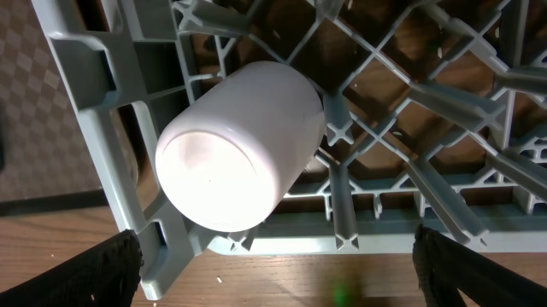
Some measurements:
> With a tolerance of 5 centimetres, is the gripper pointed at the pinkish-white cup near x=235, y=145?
Yes
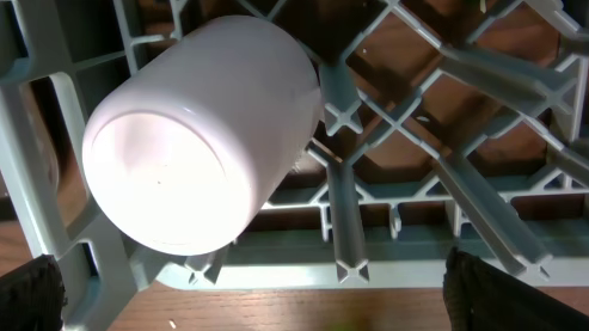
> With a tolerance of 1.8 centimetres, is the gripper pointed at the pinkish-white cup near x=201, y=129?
No
